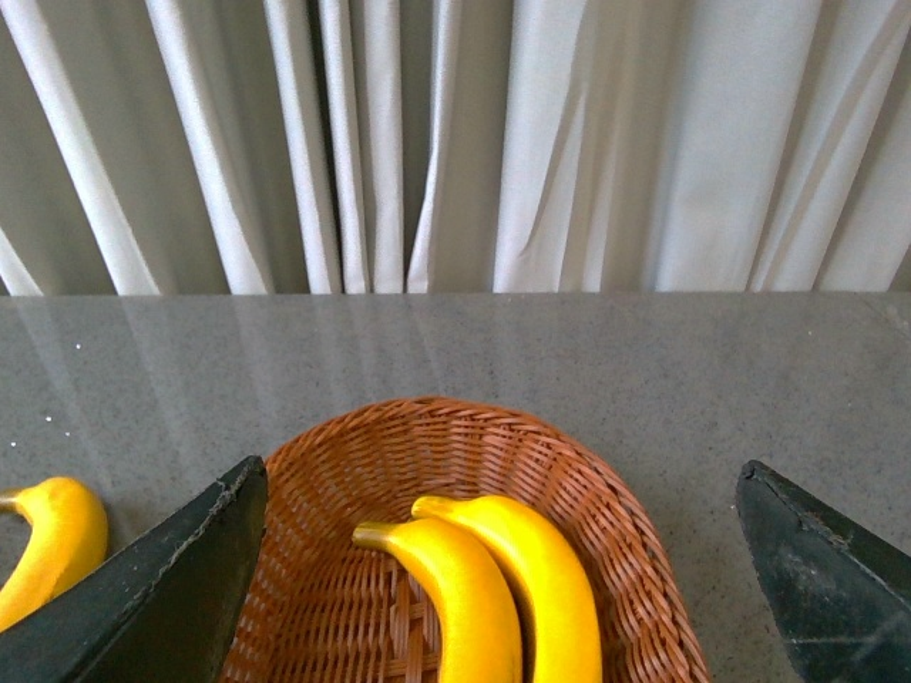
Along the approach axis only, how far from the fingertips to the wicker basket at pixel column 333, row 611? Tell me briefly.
About 11.7 cm, forward only.
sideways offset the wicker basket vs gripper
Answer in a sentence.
My estimate is 7.5 cm to the left.
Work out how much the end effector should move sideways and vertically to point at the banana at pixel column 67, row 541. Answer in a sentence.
The offset is 23.3 cm to the left and 18.9 cm down.
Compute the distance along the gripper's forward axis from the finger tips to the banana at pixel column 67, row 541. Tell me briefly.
14.8 cm.
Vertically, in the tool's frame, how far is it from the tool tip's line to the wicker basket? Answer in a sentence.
Move 20.7 cm down.
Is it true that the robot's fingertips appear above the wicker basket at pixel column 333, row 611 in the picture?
Yes.
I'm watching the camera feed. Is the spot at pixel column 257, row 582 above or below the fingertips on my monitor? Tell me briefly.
In the camera image, the spot at pixel column 257, row 582 is below the fingertips.
